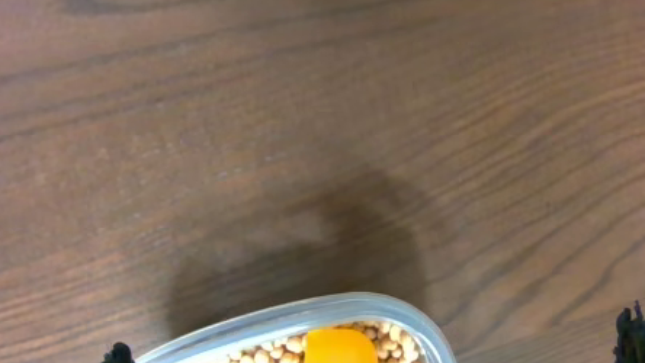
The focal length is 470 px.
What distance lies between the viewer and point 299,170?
0.269 m

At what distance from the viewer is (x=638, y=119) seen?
0.270m

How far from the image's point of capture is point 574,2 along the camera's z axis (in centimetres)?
27.0

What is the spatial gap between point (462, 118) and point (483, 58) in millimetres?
37

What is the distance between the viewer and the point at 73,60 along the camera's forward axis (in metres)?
0.270

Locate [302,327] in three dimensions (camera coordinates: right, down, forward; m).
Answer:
(-0.008, 0.062, 0.199)

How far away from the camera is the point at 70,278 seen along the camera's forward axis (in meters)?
0.268

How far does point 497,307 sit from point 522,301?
0.016m

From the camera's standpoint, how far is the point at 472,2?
27.0cm

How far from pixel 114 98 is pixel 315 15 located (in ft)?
0.393

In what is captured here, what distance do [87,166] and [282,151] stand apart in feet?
0.348

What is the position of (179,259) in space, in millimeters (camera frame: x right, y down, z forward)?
(-79, 44, 268)

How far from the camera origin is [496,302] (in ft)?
0.880

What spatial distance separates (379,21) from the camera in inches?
10.63

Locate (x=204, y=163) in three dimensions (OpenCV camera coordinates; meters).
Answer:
(-0.065, -0.010, 0.269)

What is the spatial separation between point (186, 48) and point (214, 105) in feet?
0.112

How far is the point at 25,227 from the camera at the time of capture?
26.9 centimetres

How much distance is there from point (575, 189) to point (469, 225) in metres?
0.068
